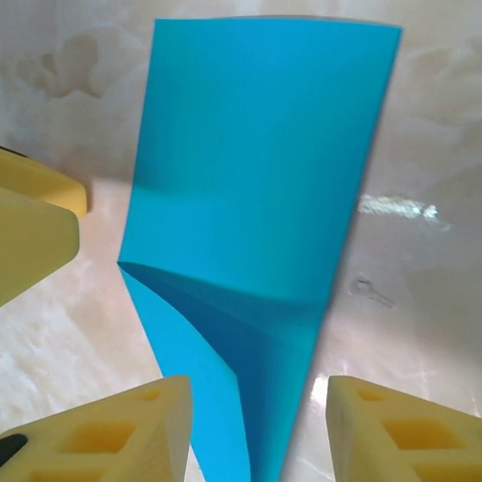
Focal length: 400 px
For the cyan-blue paper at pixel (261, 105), give the up-or-down offset from the gripper's boresight in the wrist image. In millimeters, please. Answer in a sentence.
Move 57 millimeters up.

Along the gripper's forward direction, how far do the fingertips have left to the cyan-blue paper? In millimeters, please. Tell me briefly.
The cyan-blue paper: 72 millimeters.

